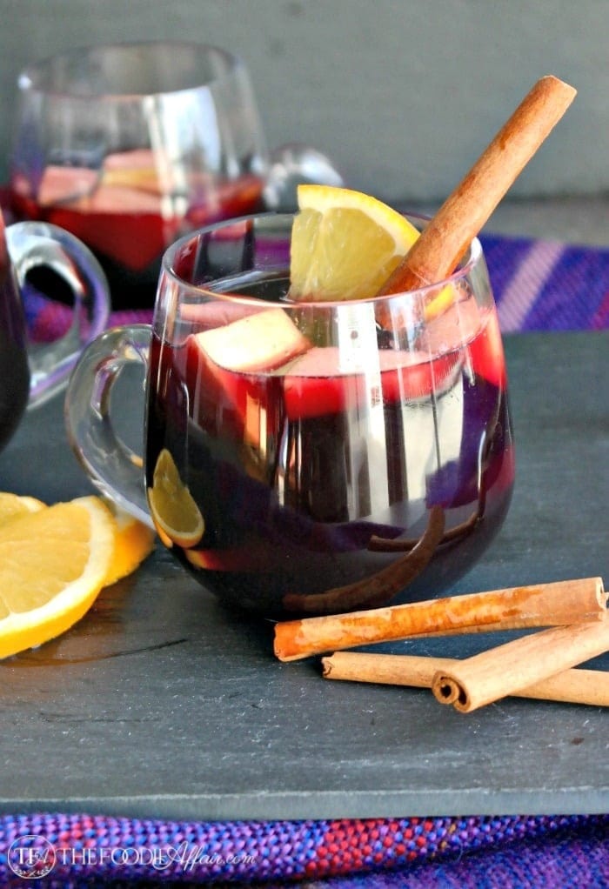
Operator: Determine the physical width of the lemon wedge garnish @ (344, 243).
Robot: 3.1 cm
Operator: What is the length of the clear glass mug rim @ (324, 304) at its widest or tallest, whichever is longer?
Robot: 7.4 cm
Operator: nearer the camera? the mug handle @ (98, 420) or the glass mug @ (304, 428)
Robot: the glass mug
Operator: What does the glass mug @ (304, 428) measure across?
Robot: 10.6 cm
